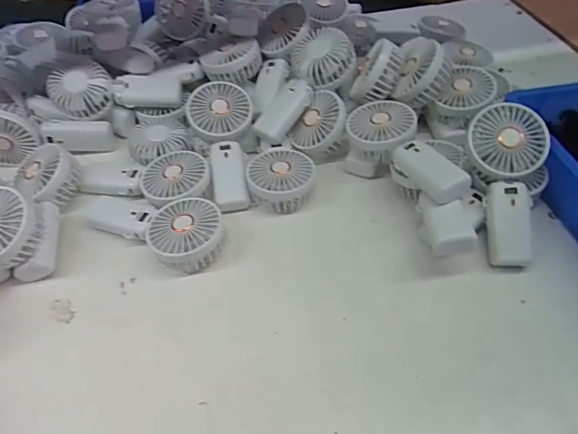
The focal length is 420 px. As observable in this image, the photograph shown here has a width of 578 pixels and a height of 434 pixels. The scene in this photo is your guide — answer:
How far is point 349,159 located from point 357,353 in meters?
0.267

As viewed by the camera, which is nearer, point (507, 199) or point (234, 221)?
point (507, 199)

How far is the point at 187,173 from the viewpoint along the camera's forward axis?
0.538 metres

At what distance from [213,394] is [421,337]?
0.209 m

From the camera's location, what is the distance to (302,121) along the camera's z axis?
23.22 inches

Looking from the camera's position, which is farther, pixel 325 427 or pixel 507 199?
pixel 507 199

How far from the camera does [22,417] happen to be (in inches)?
15.68

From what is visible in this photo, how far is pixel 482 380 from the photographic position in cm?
40.3

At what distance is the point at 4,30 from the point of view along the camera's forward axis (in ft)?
2.932

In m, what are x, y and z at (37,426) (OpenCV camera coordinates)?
(-0.233, 0.193, 0.392)

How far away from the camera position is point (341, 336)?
42.9 cm

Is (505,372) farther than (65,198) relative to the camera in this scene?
No

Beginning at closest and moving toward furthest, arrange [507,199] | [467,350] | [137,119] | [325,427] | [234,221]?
1. [325,427]
2. [467,350]
3. [507,199]
4. [234,221]
5. [137,119]

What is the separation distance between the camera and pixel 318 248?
0.495 m

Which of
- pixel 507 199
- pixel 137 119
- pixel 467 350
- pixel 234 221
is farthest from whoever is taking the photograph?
pixel 137 119

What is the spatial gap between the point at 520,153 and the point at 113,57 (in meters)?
0.599

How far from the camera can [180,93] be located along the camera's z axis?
2.090 ft

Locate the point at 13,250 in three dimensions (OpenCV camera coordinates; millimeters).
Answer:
(-293, 36, 451)

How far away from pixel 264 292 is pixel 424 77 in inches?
13.60

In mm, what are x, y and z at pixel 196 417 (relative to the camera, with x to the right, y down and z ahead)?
(-84, 184, 388)

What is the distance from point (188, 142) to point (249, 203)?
0.144m

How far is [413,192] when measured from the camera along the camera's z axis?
20.79 inches

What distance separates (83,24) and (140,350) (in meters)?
0.606
